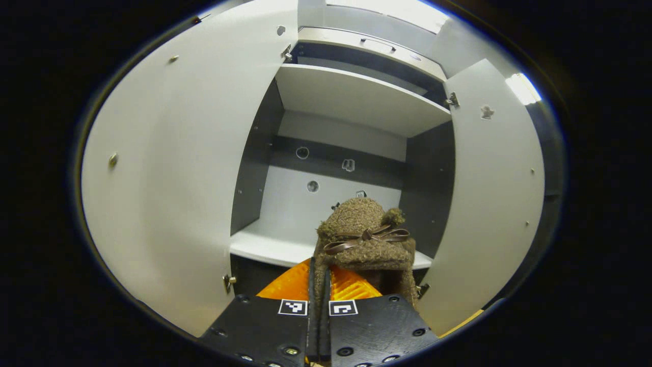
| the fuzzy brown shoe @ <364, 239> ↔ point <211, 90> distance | 23.0 centimeters |
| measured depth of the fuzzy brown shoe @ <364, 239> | 12.1 centimeters |
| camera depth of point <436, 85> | 34.3 centimeters |
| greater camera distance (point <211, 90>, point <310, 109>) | Point <310, 109> |
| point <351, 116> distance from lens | 50.3 centimeters |
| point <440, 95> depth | 33.8 centimeters |
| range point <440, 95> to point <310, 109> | 44.4 centimeters |
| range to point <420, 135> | 48.0 centimeters |
